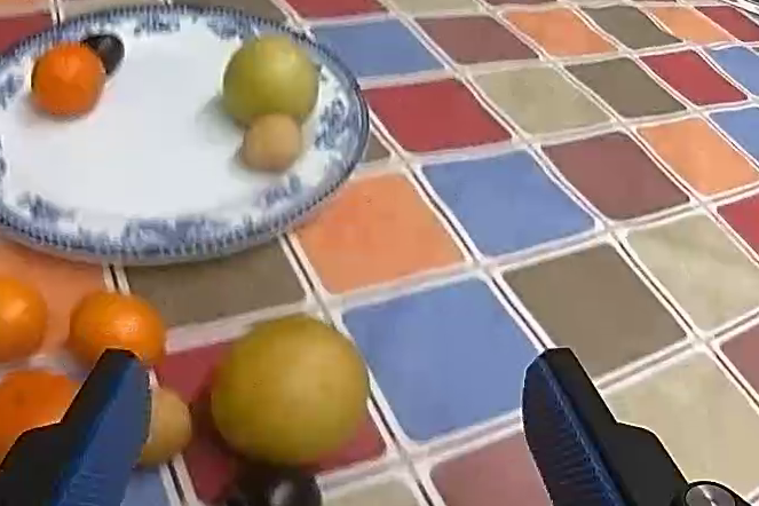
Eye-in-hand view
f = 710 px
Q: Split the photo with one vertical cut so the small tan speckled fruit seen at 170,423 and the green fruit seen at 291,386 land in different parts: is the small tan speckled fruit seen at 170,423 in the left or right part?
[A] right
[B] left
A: B
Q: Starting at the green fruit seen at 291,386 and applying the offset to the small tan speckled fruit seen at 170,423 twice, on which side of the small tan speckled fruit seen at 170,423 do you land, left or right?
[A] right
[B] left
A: B
